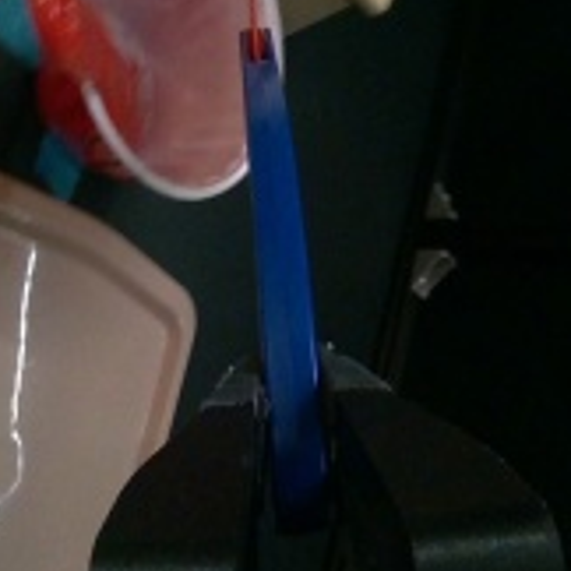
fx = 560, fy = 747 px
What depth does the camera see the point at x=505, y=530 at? approximately 7.4 cm
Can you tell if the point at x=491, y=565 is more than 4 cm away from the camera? yep
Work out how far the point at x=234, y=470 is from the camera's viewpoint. approximately 8.8 cm
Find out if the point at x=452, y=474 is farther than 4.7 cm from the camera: yep
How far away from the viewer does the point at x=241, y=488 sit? approximately 8.4 cm
